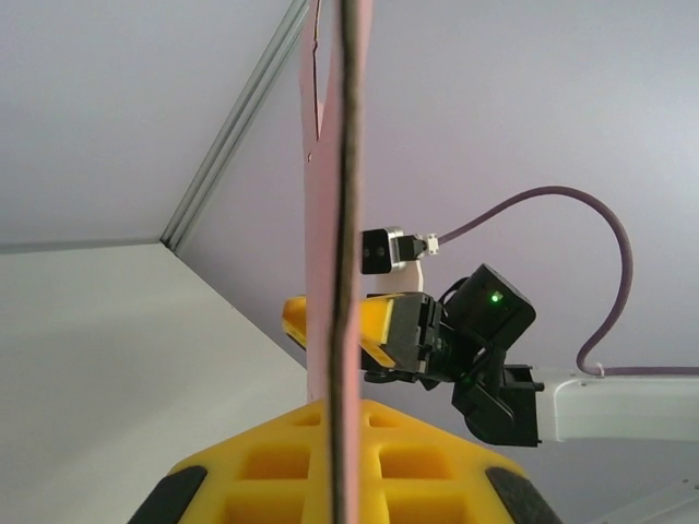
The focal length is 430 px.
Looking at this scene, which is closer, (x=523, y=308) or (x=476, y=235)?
(x=523, y=308)

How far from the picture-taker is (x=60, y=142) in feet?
1.874

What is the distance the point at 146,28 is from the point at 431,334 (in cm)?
53.9

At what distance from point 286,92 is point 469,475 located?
81.9 cm

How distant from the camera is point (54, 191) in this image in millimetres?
615

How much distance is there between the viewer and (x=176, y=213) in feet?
2.926

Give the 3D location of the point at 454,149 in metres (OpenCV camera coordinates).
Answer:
(0.178, -0.184, 0.697)

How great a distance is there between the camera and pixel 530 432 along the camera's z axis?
0.383 m

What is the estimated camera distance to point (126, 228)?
0.799m

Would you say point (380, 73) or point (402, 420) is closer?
point (402, 420)

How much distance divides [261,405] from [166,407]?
0.459 feet

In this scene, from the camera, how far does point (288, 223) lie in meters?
0.824

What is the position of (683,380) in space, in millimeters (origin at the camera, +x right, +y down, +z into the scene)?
(287, 101, 360)

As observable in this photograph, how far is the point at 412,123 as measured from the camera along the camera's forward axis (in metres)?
0.718

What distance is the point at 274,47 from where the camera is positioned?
0.775 meters

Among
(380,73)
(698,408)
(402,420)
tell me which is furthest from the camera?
(380,73)

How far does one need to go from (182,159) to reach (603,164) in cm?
70.6
